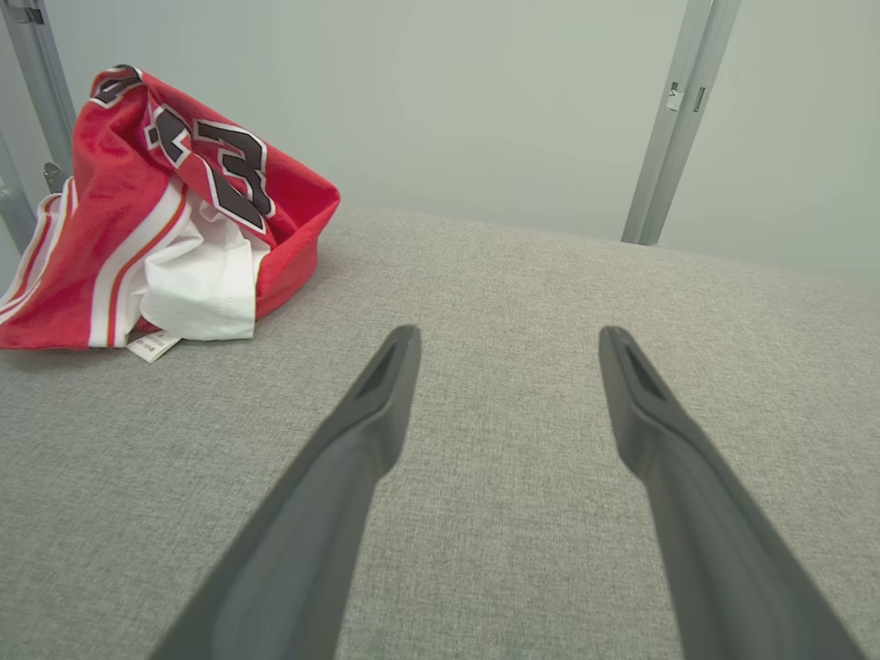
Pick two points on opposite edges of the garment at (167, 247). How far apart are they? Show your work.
Physical size ≈ 13.6 cm
Edges: (118, 346), (230, 122)
Size in pixels = √((230 − 118)² + (346 − 122)²) = 250 px
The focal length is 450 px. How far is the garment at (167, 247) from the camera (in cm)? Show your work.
Depth = focal length × physical size / size in pixels = 450 × 13.6 / 250 = 24.5 cm
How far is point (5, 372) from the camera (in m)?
0.21
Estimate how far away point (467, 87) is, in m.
0.64
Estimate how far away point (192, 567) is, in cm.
15.8
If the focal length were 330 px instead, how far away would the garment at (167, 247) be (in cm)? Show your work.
Depth = focal length × physical size / size in pixels = 330 × 13.6 / 250 = 18.0 cm
